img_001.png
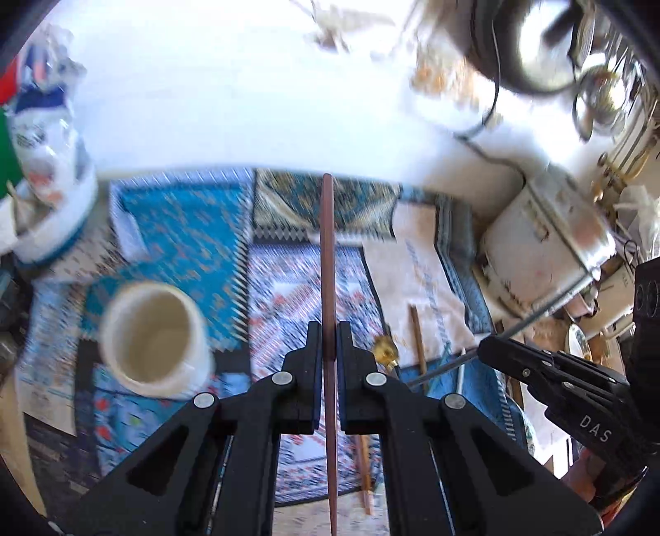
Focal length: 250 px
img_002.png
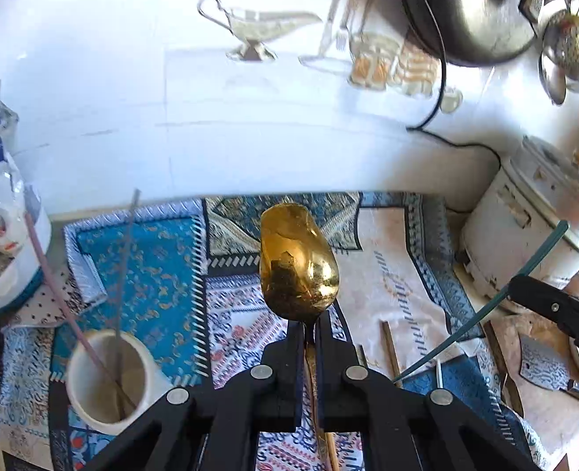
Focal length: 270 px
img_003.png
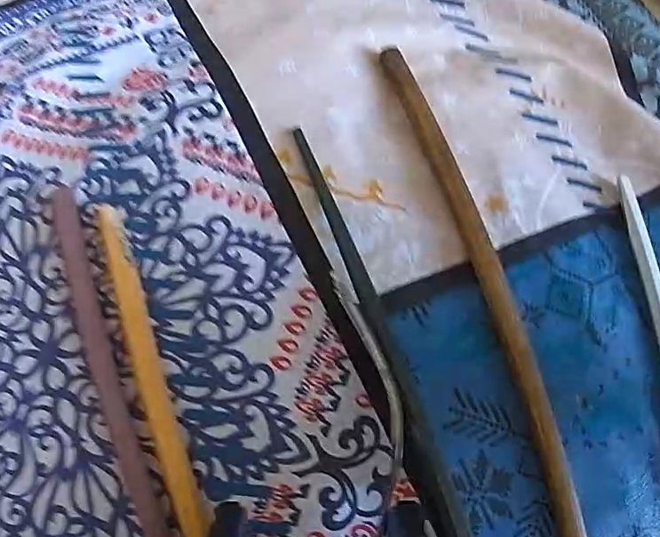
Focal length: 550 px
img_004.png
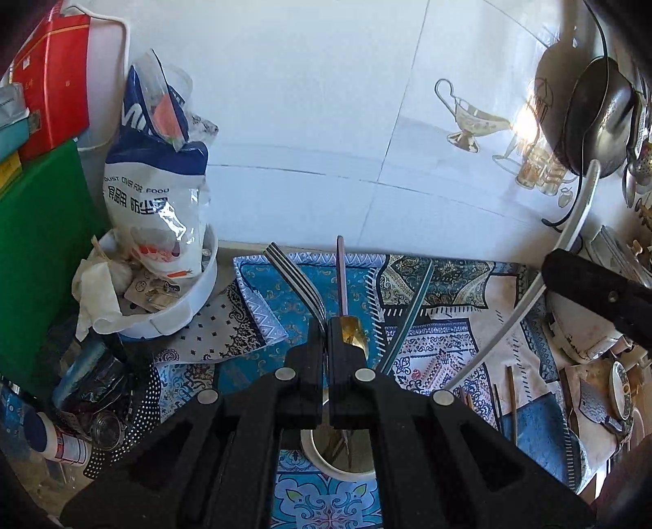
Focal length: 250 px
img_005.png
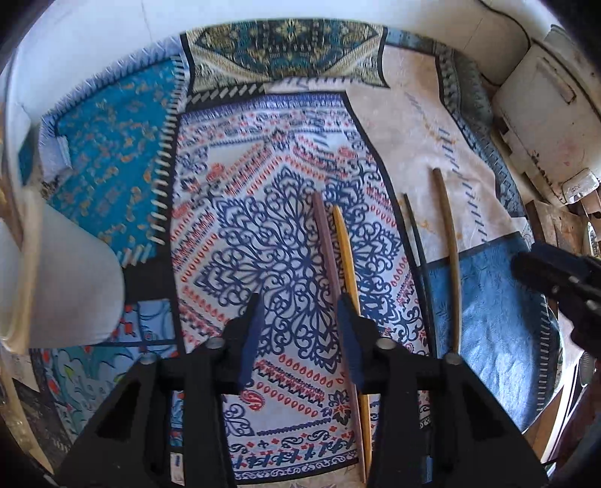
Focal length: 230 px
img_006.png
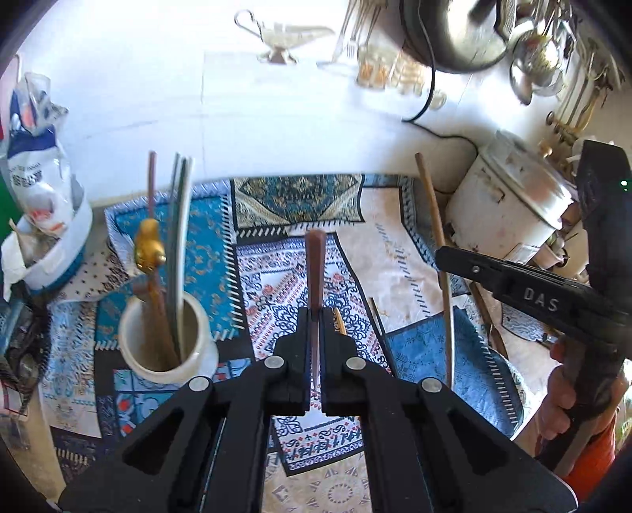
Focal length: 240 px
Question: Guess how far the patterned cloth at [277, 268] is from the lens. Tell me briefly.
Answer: Depth: 35.3 centimetres.

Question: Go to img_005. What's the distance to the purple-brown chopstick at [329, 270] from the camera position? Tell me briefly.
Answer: Its depth is about 14.9 centimetres.

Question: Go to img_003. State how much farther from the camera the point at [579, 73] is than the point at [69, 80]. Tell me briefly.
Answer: Depth difference is 2.8 centimetres.

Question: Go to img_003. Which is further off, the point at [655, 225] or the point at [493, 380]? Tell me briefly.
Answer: The point at [655, 225] lies farther out.

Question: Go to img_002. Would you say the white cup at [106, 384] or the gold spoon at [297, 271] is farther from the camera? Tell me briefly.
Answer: The more distant is the white cup.

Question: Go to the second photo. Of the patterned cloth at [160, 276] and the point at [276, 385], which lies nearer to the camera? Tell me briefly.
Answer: It's the point at [276, 385].

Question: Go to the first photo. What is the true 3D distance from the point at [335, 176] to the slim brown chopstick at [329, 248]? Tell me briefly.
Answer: Best guess: 27.2 centimetres.

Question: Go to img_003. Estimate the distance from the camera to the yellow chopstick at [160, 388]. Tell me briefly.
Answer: 13.0 centimetres, roughly.

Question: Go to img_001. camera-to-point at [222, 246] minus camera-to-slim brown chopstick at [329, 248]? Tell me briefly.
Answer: Approximately 17.6 centimetres.

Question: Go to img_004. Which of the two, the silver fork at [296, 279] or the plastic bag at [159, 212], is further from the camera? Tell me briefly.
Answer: The plastic bag lies farther out.

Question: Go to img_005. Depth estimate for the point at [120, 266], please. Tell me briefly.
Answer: Approximately 13.1 centimetres.

